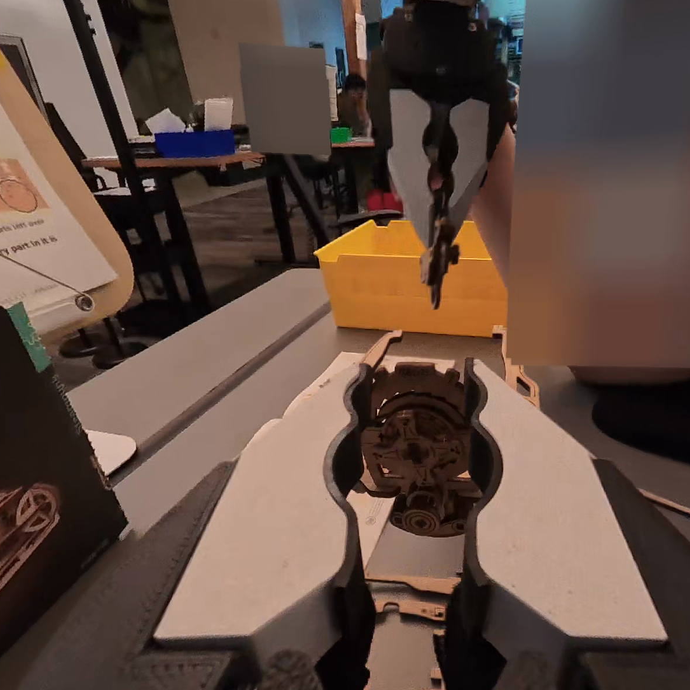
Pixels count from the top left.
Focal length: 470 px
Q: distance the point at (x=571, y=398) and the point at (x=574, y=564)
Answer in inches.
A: Close to 16.4 in.
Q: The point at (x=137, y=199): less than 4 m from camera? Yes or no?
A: Yes
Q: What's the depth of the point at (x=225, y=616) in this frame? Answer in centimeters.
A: It's roughly 6.5 cm from the lens.
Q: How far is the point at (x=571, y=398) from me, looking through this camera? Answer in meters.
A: Close to 0.433 m.
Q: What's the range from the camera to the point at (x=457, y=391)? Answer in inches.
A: Close to 5.4 in.
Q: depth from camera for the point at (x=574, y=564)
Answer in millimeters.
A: 64 mm, roughly.
